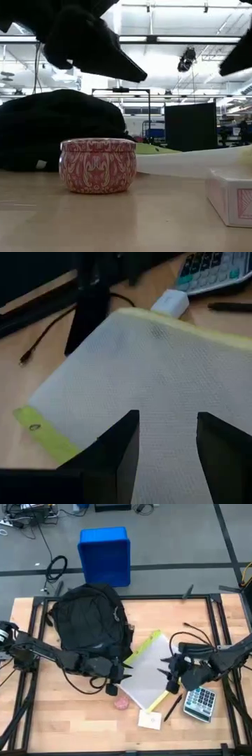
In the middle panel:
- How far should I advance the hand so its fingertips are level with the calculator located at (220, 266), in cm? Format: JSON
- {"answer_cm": 27.8}
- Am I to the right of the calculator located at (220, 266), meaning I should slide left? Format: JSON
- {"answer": false}
